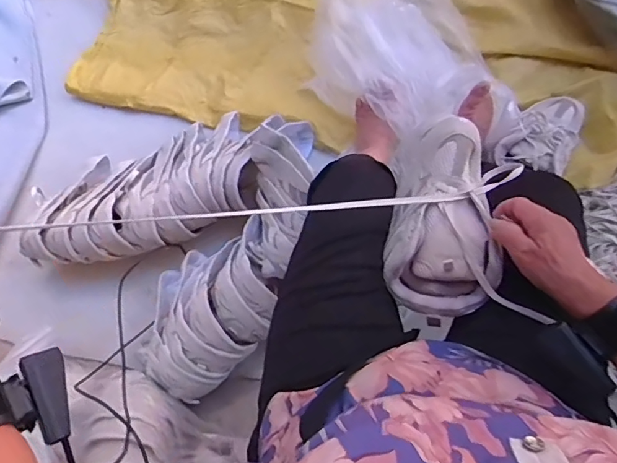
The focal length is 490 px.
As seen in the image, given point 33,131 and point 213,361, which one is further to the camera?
point 33,131

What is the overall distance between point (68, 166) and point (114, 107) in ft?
0.516

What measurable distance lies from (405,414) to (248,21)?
98.9 centimetres

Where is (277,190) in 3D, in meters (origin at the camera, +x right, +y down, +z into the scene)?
(-0.055, -0.071, 0.862)

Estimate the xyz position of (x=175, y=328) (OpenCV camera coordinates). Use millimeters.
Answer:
(-226, 166, 837)

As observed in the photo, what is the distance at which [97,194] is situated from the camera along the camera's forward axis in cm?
89.8

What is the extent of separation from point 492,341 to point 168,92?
83.4 cm

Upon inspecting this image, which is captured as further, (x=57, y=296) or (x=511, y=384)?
(x=57, y=296)

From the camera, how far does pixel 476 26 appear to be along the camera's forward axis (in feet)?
3.676

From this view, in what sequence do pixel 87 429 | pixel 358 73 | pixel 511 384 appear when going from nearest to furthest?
pixel 511 384 → pixel 87 429 → pixel 358 73

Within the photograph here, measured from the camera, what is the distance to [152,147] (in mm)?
1006

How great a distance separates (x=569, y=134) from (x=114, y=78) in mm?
936

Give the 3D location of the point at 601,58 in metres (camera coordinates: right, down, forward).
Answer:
(0.636, -0.376, 1.070)

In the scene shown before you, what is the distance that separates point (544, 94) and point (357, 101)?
18.10 inches

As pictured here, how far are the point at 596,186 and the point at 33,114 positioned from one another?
3.942ft

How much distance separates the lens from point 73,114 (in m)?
1.061

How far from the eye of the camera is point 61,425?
1.242 ft

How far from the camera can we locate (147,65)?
106.8 cm

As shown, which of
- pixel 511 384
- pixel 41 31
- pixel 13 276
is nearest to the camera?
pixel 511 384

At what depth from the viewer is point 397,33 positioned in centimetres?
96.7

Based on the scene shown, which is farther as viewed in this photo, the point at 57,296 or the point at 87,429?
the point at 57,296

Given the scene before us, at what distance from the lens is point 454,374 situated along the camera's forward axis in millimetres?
449

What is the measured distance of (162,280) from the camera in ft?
3.086
